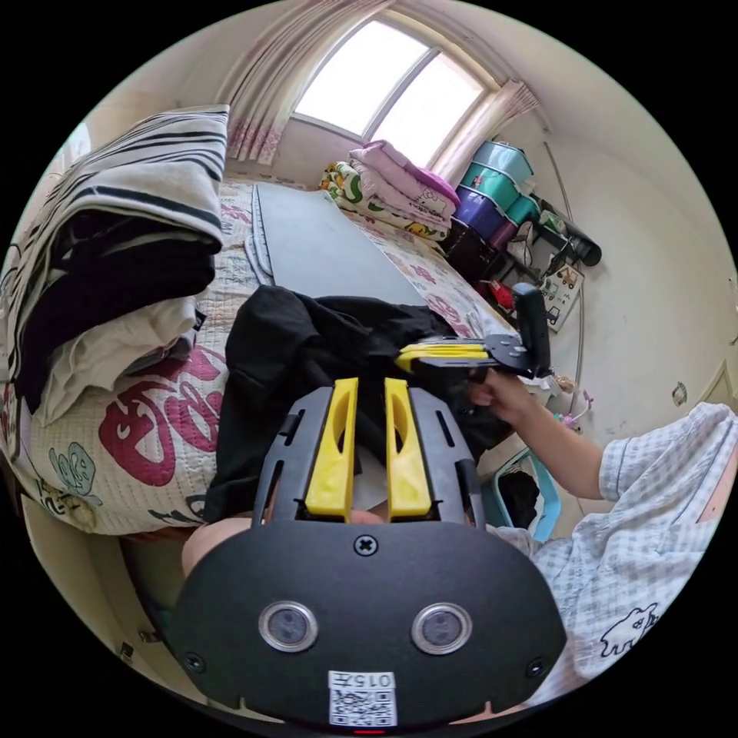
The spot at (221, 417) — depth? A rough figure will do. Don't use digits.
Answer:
twenty-two centimetres
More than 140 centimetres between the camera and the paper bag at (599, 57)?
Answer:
no paper bag in view
